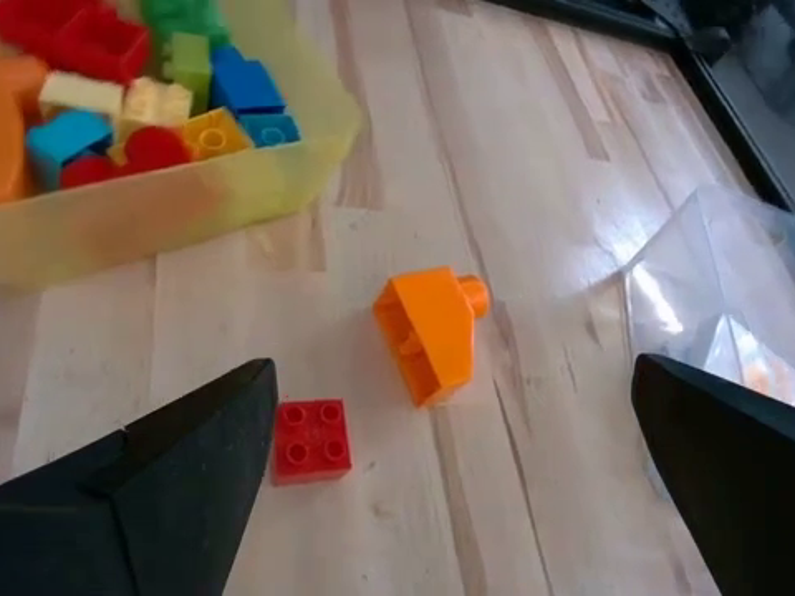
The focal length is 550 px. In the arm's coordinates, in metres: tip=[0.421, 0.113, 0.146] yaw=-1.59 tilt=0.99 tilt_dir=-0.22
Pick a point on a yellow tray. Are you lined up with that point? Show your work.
Yellow tray: pixel (40, 240)
Going straight down, the gripper lands at: (332, 535)
Offset right in the picture ≈ -0.136 m
Offset up in the picture ≈ 0.093 m
Picture right, in the arm's axes = (cos(yaw), sin(yaw)) = (cos(-1.59), sin(-1.59)) = (-0.019, -1.000)
Picture up, in the arm's axes = (-sin(yaw), cos(yaw)) = (1.000, -0.019)
Move = offset right * picture right + offset up * picture up = -0.136 * (-0.019, -1.000) + 0.093 * (1.000, -0.019) = (0.096, 0.134) m
Target = tip + move = (0.421, 0.113) + (0.096, 0.134) = (0.517, 0.247) m
Length of the move = sqrt(0.096^2 + 0.134^2) = 0.165 m
Lined up (within 0.02 m)? 0.165 >= 0.02, so no
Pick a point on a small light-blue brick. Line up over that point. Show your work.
Small light-blue brick: pixel (77, 133)
Going straight down, the gripper lands at: (332, 535)
Offset right in the picture ≈ -0.143 m
Offset up in the picture ≈ 0.155 m
Picture right, in the arm's axes = (cos(yaw), sin(yaw)) = (cos(-1.59), sin(-1.59)) = (-0.019, -1.000)
Picture up, in the arm's axes = (-sin(yaw), cos(yaw)) = (1.000, -0.019)
Move = offset right * picture right + offset up * picture up = -0.143 * (-0.019, -1.000) + 0.155 * (1.000, -0.019) = (0.158, 0.140) m
Target = tip + move = (0.421, 0.113) + (0.158, 0.140) = (0.579, 0.253) m
Length of the move = sqrt(0.158^2 + 0.140^2) = 0.211 m
Lined up before the move (within 0.02 m)? 0.211 >= 0.02, so no
